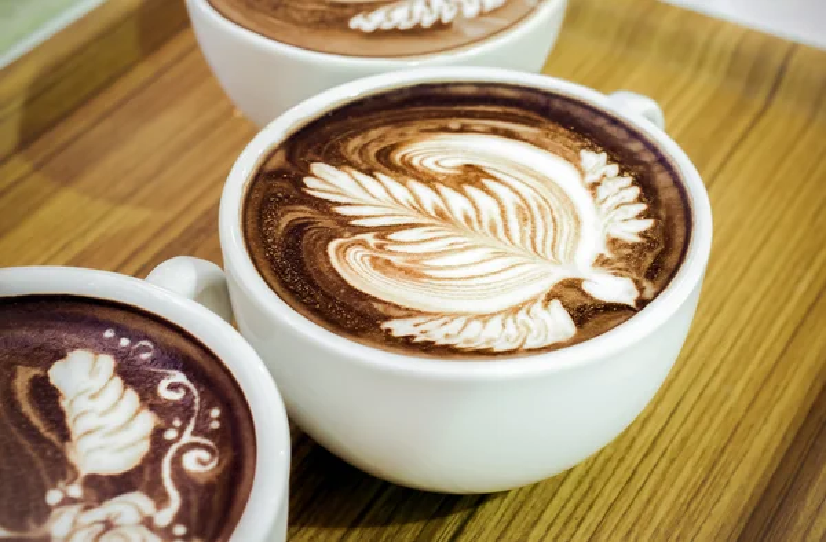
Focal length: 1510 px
1. How far into the scene is the white cup rim located at 467,369, counting from the camera? Reply in plain English.
Looks like 32.0 cm.
2. Checking: how far is the white ceramic coffee cup located at 446,394 from my camera right now? Reply in plain English.
Roughly 32.2 cm from the viewpoint.
3. Can you tell me which is farther away, the large white cup with latte art located at 464,270 or the spot at pixel 281,74? Reply in plain English.
The more distant is the spot at pixel 281,74.
4. Which is further off, the spot at pixel 437,337 or the spot at pixel 54,233? Reply in plain English.
I'd go with the spot at pixel 54,233.
